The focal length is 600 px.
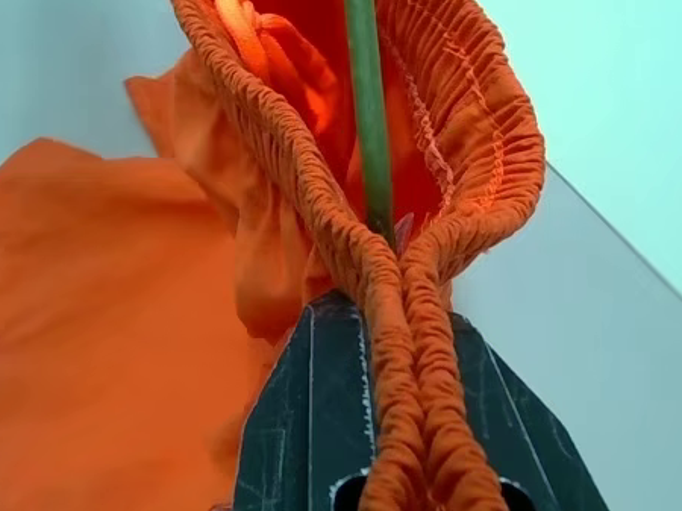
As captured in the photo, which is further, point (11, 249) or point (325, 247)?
point (11, 249)

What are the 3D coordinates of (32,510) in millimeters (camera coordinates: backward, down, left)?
(-206, 90, 109)

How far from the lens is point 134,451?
225mm

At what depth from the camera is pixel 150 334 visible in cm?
25.7

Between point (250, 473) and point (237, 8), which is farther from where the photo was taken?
point (237, 8)

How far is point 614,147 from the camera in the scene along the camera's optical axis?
1.392ft

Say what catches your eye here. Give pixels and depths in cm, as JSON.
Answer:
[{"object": "gathered waistband", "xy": [420, 429], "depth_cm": 6.1}]

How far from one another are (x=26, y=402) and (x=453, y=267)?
206 mm

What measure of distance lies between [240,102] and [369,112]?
2.5 centimetres

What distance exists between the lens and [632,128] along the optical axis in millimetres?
439

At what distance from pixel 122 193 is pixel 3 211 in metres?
0.050

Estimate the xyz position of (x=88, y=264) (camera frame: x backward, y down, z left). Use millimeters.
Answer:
(-262, 4, 111)

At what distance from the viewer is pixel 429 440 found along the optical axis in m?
0.060

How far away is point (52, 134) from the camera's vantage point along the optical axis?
32.4cm

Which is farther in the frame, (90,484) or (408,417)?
(90,484)

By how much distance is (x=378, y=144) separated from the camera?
10.1cm

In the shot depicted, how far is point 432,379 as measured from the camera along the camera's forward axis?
6.4 cm

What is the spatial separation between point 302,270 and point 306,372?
0.162 feet
